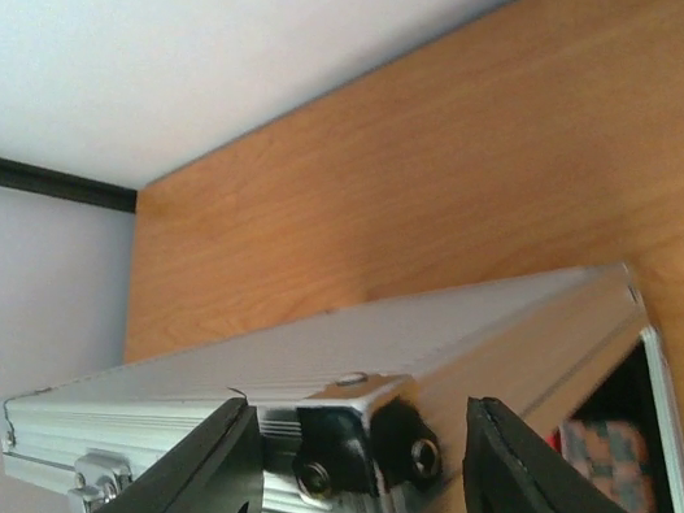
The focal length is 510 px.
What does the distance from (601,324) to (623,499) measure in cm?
9.3

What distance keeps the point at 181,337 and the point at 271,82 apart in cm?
29.8

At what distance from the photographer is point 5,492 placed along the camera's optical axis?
1.987 feet

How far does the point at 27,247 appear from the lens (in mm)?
664

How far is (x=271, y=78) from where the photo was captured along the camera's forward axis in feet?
1.469

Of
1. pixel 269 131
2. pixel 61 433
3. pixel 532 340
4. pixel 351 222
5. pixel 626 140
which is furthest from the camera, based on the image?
pixel 269 131

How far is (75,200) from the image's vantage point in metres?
0.702

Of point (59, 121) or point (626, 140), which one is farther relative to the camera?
point (59, 121)

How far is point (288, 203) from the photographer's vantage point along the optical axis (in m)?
0.481

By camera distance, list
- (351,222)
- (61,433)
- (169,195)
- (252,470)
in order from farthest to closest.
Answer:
(169,195) > (351,222) > (61,433) > (252,470)

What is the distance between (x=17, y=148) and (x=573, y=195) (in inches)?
23.69

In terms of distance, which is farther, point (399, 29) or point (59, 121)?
point (59, 121)

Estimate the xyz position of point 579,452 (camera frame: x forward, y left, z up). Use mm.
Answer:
(237, -112, -93)

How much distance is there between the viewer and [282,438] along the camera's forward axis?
0.309ft

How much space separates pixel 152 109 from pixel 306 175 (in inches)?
6.78

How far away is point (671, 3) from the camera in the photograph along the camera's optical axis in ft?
0.899

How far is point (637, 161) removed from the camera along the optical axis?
27.5cm

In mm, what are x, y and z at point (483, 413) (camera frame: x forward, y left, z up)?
(85, -24, -26)

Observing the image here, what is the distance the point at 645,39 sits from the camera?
0.281 metres

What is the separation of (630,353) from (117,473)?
8.72 inches

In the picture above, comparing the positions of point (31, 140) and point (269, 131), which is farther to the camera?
point (31, 140)

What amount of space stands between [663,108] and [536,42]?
0.097 metres

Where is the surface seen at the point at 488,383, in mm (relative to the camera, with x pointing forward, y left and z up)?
(117, -34, -29)
